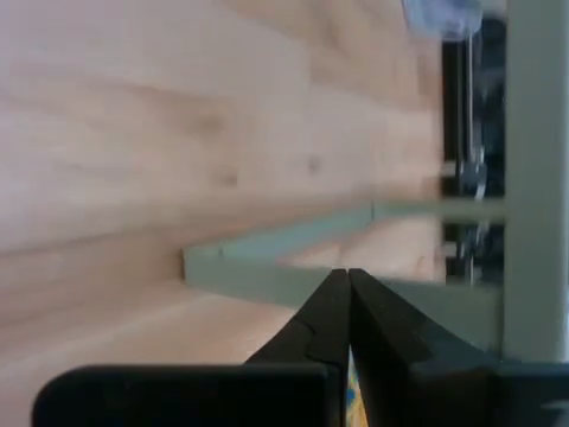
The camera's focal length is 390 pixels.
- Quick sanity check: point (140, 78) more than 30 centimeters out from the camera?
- no
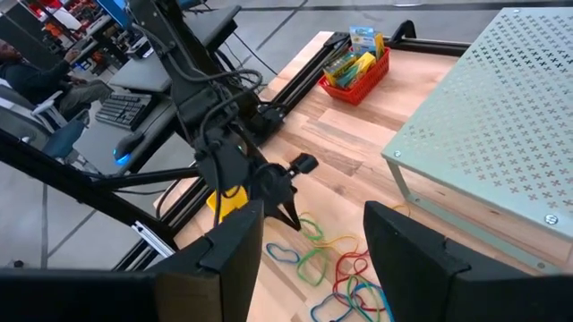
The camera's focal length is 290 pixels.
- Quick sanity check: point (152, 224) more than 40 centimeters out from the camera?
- yes
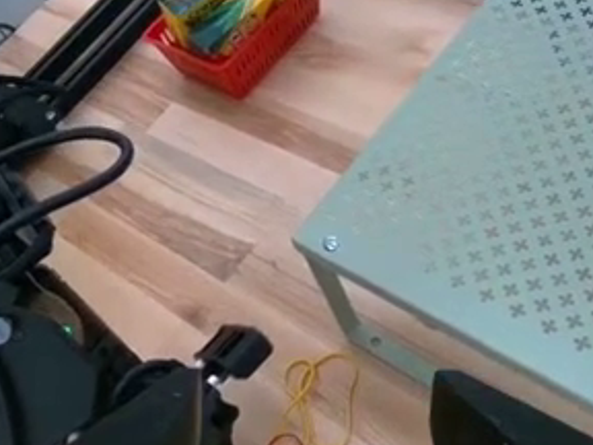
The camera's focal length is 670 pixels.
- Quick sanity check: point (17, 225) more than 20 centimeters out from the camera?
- yes
